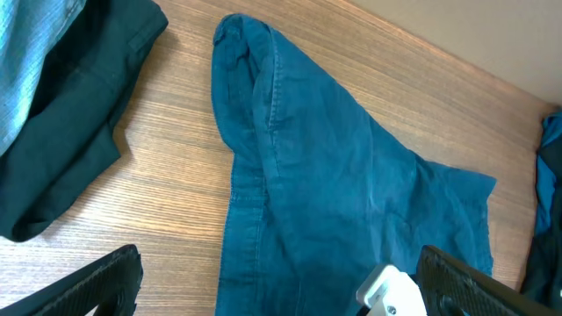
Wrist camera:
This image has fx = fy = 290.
(1) Please find the distance between the dark garment at (61, 132) and the gripper's fingertips. Give it in centimeters.
Solution: 24.4
